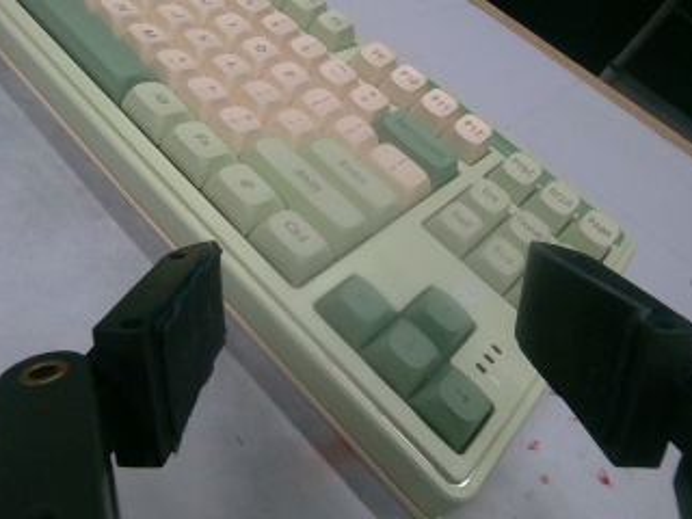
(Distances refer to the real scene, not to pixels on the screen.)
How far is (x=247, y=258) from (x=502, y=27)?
37.8cm

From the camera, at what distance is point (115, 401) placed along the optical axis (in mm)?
67

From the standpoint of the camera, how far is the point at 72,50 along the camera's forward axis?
0.171 meters

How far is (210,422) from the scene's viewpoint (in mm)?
131

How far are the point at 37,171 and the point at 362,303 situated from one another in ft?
0.402

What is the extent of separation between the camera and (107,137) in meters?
0.156

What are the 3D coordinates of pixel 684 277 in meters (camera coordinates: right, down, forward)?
(0.187, 0.010, 0.263)

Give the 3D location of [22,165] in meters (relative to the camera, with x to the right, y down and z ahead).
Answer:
(-0.113, -0.033, 0.160)

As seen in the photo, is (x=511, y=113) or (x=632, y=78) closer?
(x=511, y=113)

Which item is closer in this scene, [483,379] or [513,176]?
[483,379]

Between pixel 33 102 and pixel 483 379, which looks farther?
pixel 33 102

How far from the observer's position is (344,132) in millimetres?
182

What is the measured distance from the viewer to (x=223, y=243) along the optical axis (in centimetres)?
14.4

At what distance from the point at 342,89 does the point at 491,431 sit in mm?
143

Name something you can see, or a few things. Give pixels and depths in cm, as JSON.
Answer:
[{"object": "arrow keys", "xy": [418, 351], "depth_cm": 13.3}]

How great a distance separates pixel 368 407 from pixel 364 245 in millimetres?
55

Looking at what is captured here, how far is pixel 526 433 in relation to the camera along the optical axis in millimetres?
165

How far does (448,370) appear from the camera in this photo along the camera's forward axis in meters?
0.134
